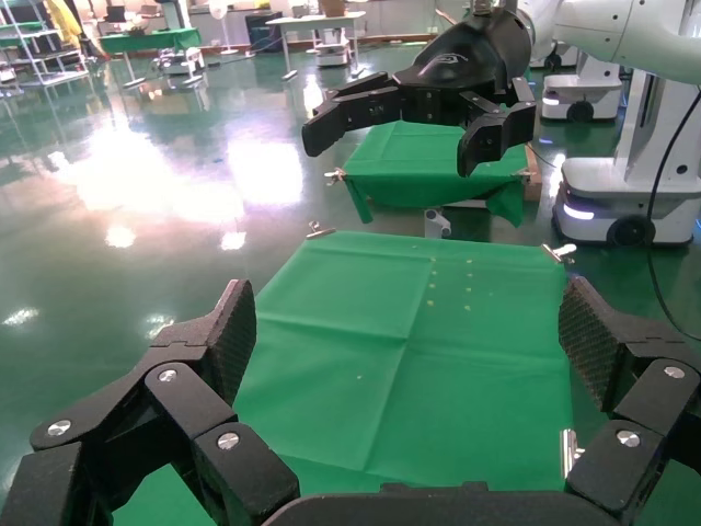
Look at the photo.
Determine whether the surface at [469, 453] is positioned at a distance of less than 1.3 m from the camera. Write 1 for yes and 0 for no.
1
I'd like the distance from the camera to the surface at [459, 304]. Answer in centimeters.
79.9 cm or so.
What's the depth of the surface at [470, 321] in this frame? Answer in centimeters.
It's roughly 76.3 cm from the lens.
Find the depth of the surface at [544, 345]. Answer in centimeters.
70.7 cm.
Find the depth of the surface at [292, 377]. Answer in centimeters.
About 67.0 cm from the camera.
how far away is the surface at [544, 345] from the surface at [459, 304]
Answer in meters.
Straight line: 0.154 m.
